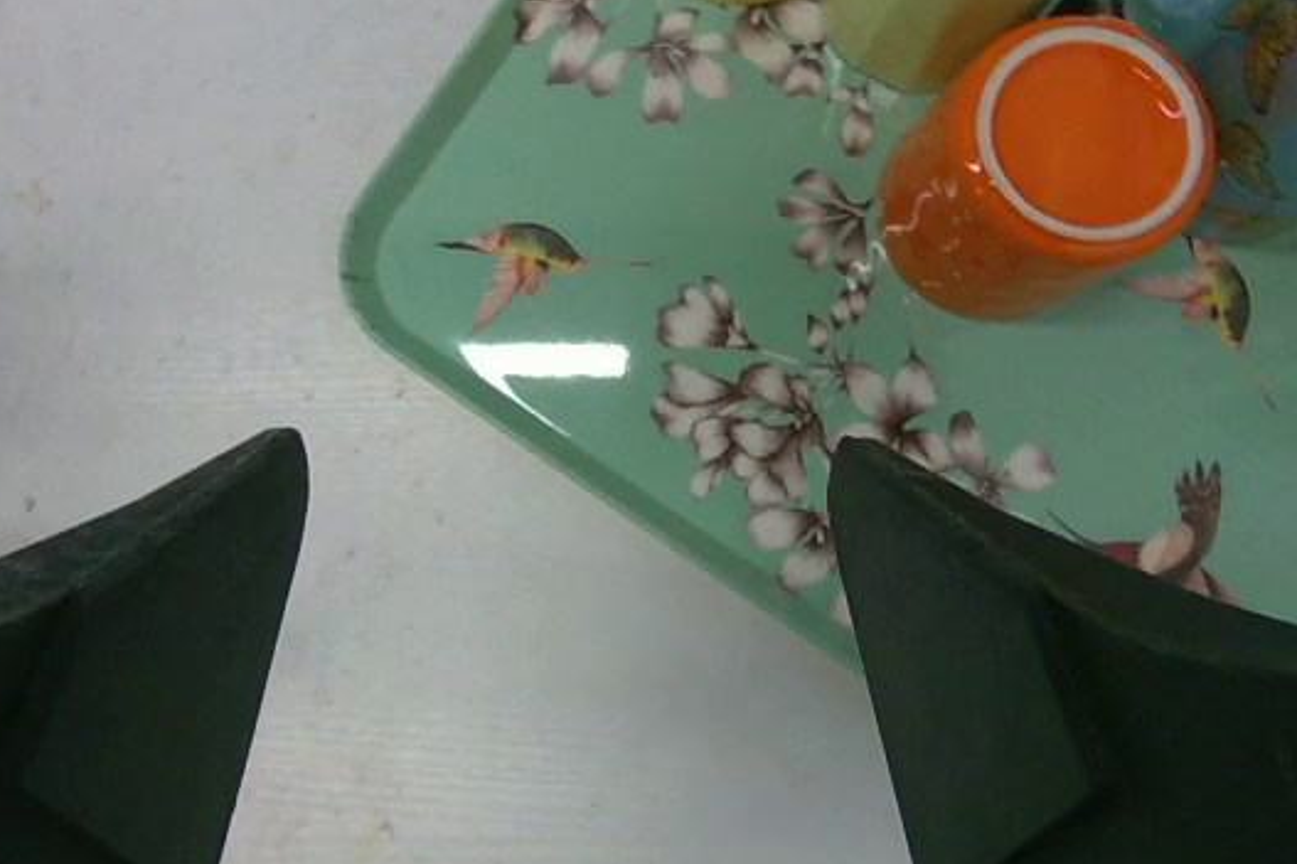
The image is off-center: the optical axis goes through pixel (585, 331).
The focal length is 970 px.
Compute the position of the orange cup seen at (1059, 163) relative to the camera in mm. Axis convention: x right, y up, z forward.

(146, 52, 297)

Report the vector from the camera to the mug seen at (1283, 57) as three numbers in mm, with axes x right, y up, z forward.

(208, 82, 285)

